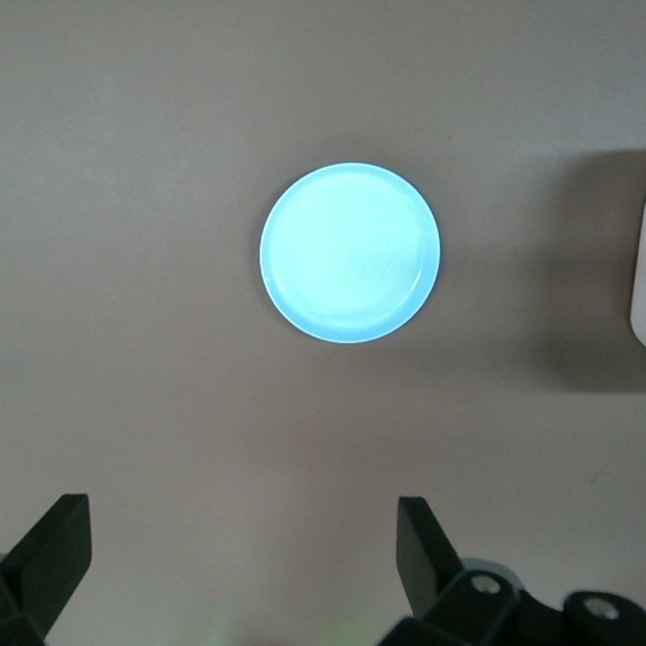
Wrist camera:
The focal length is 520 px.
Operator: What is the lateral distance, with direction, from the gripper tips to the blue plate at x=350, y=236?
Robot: Best guess: 8.8 centimetres right.
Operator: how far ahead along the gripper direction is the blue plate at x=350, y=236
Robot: 39.7 centimetres forward.
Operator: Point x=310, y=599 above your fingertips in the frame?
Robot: No.
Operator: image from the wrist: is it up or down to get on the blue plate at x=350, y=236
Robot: Up, toward the blue plate at x=350, y=236.
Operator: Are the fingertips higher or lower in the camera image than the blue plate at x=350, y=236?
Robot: The fingertips are lower in the camera image.
